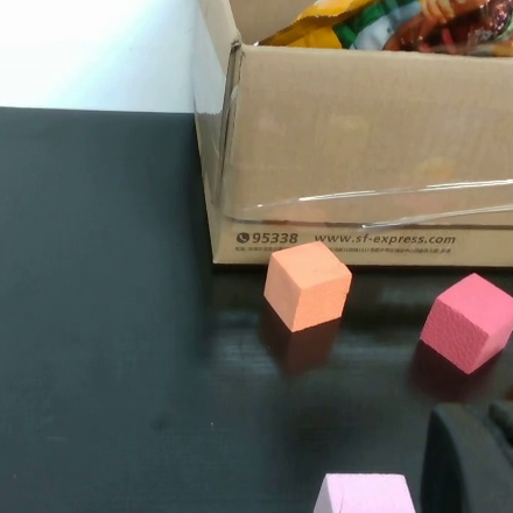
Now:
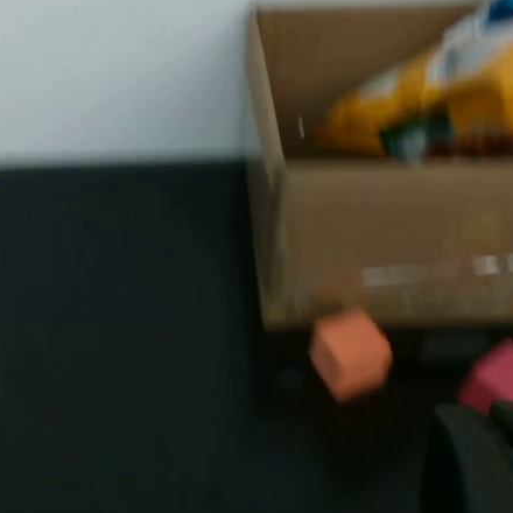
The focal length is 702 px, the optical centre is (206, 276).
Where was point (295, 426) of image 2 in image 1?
[247, 354]
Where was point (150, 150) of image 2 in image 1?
[96, 104]
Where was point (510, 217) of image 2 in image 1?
[475, 125]
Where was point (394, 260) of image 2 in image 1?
[355, 176]
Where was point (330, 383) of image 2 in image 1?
[285, 313]
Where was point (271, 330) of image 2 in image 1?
[220, 264]
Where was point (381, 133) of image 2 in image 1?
[342, 42]
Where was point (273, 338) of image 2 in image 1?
[223, 274]
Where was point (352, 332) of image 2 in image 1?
[310, 256]
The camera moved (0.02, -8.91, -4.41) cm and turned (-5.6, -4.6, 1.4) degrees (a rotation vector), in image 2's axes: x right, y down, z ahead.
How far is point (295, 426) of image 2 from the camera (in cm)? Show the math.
Match in image 1: (247, 354)
Lens distortion: small
With the camera's turn undone = (247, 354) rotated by (5.6, 4.6, -1.4) degrees = (305, 284)
Disparity in y = 284 - 426 = -142 px
Pixels from centre = 284 - 276 = 8 px
Depth = (focal length * move down - pixels from centre * move ahead) / disparity = (702 * (-8.91) - 8 * (-4.41)) / (-142) = (-6254.82 - (-35.28)) / (-142) = -6219.54 / (-142) = 43.8 cm
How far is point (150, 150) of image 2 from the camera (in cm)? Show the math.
Match in image 1: (96, 104)
Lens distortion: small
With the camera's turn undone = (96, 104) rotated by (5.6, 4.6, -1.4) degrees = (146, 33)
Disparity in y = 33 - 150 = -117 px
Pixels from centre = 33 - 276 = -243 px
Depth = (focal length * move down - pixels from centre * move ahead) / disparity = (702 * (-8.91) - (-243) * (-4.41)) / (-117) = (-6254.82 - 1071.63) / (-117) = -7326.45 / (-117) = 62.6 cm
